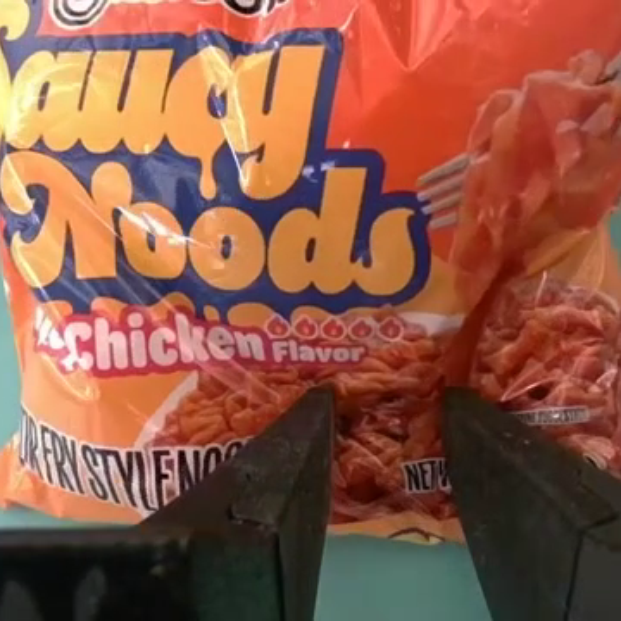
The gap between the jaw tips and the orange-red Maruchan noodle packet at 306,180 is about 4.8 cm.
